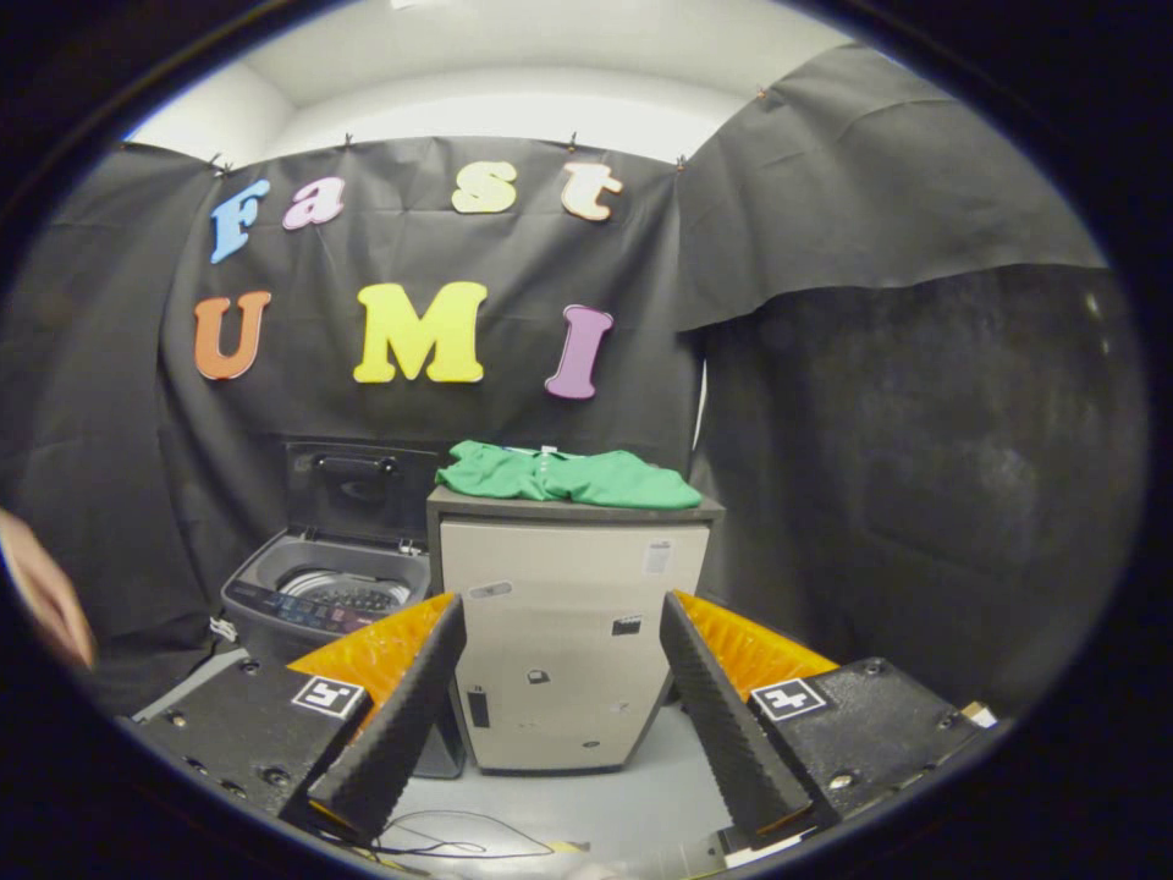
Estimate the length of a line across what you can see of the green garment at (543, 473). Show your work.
Physical span: about 34.2 cm
Edges: (443, 467), (687, 483)
Span in the image = sqrt((687 - 443)^2 + (483 - 467)^2) = 245 px
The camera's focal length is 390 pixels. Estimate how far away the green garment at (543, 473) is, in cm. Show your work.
Distance from the camera = focal length * physical span / span in the image = 390 * 34.2 / 245 = 54.4 cm
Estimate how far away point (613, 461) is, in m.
0.621
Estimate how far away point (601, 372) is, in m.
1.081
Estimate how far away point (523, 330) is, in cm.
101.2
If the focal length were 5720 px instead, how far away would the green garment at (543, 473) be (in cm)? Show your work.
Distance from the camera = focal length * physical span / span in the image = 5720 * 34.2 / 245 = 798.5 cm
